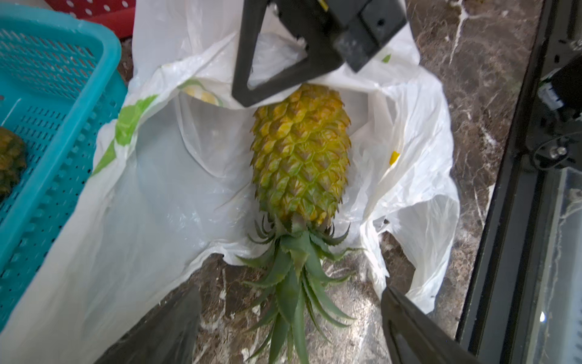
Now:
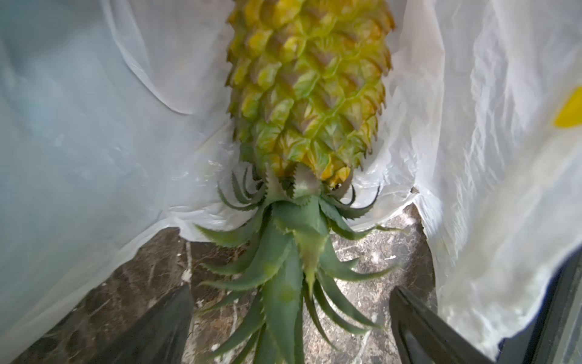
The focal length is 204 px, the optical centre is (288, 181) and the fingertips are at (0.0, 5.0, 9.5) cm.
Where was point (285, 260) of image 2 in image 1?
[288, 271]
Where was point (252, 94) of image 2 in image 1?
[266, 174]
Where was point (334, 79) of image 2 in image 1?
[311, 164]
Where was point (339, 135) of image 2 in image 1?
[317, 194]
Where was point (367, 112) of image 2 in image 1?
[334, 178]
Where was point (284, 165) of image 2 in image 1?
[286, 213]
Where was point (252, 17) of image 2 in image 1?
[265, 132]
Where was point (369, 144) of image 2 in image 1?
[337, 197]
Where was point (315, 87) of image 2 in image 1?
[300, 169]
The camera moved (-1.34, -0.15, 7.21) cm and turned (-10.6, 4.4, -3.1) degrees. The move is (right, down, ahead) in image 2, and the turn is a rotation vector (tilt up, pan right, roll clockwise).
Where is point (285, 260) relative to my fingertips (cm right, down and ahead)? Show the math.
In image 1: (288, 271)
Lens distortion: small, but non-square pixels can throw off triangulation
Depth by eye ≈ 9.2 cm
Right of the camera ≈ -0.1 cm
Down from the camera ≈ 3.3 cm
From the fingertips = (right, down, depth) - fingertips = (-0.1, 3.3, 9.2) - (0.0, 5.0, 9.5) = (-0.1, -1.7, -0.3) cm
Is that point where the fingertips would close? maybe
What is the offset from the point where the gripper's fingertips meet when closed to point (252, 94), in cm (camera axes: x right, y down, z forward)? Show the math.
In image 1: (266, 174)
Lens distortion: small, but non-square pixels can throw off triangulation
Depth by eye ≈ 9.6 cm
Right of the camera ≈ -1.7 cm
Down from the camera ≈ -3.8 cm
From the fingertips = (right, down, depth) - fingertips = (-1.7, -3.8, 9.6) - (0.0, 5.0, 9.5) = (-1.7, -8.8, 0.1) cm
Is that point where the fingertips would close? no
